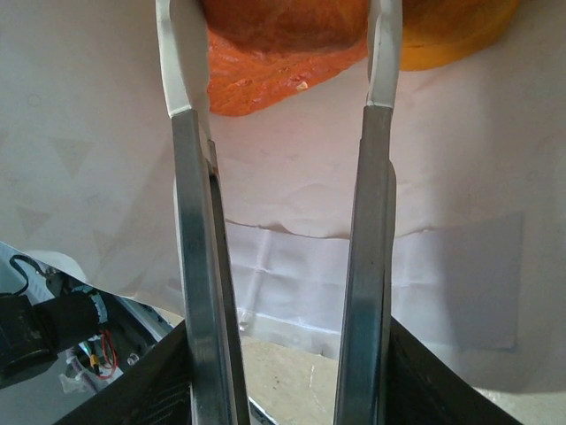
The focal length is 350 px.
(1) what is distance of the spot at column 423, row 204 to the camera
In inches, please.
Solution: 9.8
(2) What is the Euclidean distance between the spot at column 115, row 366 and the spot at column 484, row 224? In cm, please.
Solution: 43.2
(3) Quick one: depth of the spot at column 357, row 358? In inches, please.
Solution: 2.9
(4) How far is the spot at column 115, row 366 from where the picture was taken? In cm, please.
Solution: 42.3
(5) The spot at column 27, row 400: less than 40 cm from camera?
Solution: Nope
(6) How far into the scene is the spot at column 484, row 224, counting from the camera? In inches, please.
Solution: 9.4
